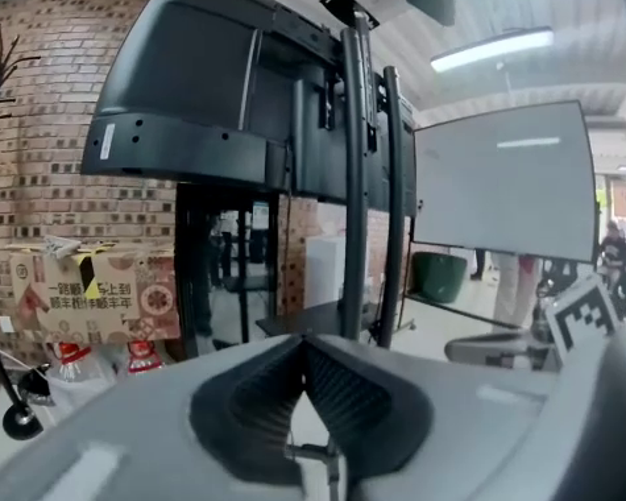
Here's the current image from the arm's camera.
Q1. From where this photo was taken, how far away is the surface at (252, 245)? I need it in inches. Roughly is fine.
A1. 27 in

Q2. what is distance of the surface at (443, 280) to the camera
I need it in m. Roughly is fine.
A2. 2.15 m

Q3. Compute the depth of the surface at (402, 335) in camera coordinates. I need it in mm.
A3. 1550 mm

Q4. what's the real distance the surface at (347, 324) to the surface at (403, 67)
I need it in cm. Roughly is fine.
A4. 282 cm

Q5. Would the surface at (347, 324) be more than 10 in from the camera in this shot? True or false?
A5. True

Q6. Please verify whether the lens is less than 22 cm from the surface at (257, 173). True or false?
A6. False

